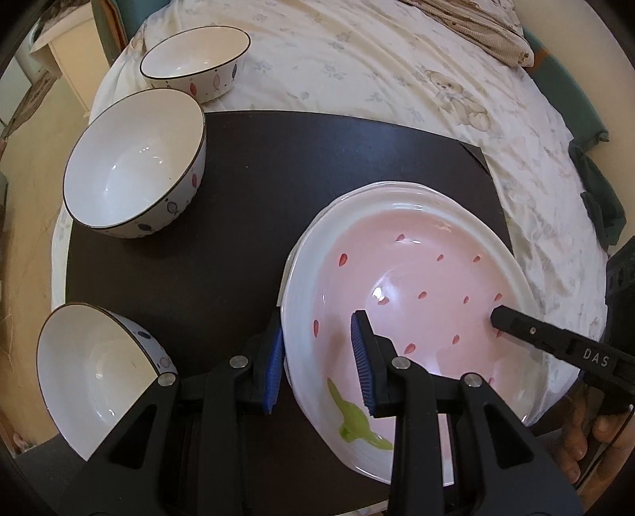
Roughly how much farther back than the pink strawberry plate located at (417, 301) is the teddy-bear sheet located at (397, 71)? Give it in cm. 11.8
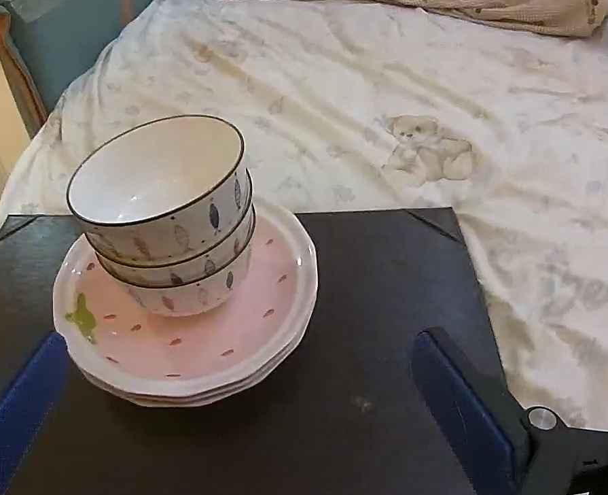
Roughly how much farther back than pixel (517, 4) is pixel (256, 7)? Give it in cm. 15.2
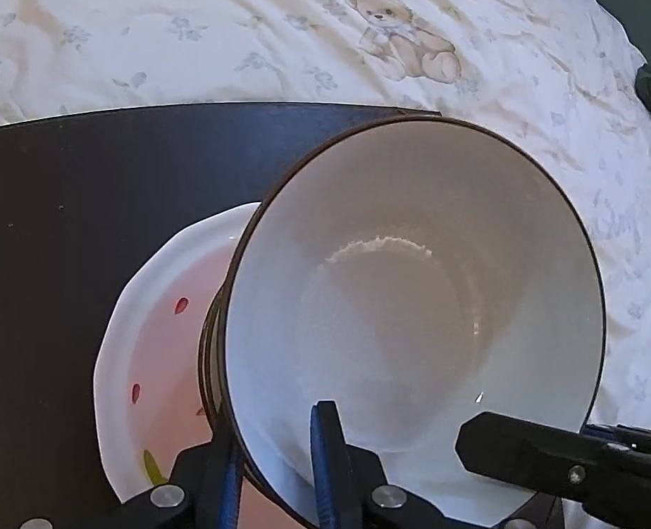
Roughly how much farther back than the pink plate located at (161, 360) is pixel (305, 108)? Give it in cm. 12.5
